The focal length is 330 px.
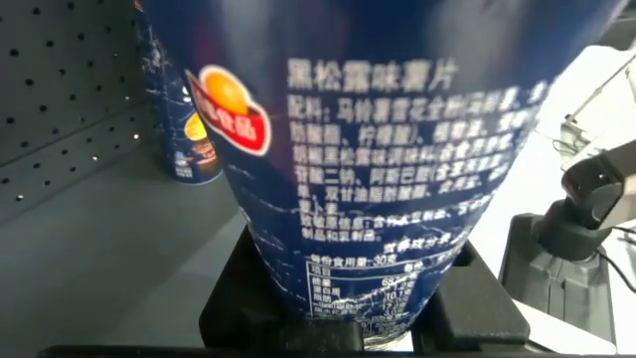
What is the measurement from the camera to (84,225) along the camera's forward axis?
310 millimetres

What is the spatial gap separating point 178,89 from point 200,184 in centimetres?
12.1

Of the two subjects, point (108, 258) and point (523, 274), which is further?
point (523, 274)

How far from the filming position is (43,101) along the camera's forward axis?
0.275 m

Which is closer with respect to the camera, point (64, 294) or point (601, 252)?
point (64, 294)

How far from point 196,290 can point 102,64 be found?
0.747ft

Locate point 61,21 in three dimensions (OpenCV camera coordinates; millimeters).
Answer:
(-206, -128, 257)

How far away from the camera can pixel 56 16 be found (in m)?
0.253

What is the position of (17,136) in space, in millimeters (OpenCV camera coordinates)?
(-255, -38, 271)

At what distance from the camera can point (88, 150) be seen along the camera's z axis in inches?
13.21

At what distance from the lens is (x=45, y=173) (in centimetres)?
30.7

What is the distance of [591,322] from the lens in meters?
0.438

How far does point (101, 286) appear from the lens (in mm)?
275

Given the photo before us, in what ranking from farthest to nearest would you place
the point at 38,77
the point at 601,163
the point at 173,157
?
1. the point at 601,163
2. the point at 173,157
3. the point at 38,77

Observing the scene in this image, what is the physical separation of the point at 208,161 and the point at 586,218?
0.512 metres

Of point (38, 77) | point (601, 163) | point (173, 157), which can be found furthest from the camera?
point (601, 163)

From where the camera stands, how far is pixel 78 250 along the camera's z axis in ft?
0.959

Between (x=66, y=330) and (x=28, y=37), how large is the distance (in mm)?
224

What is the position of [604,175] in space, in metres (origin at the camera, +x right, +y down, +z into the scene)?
(0.371, -0.009, 0.425)

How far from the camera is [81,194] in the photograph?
13.09 inches

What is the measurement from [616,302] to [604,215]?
13.8 cm

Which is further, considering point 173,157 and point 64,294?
point 173,157

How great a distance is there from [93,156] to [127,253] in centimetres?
12.4
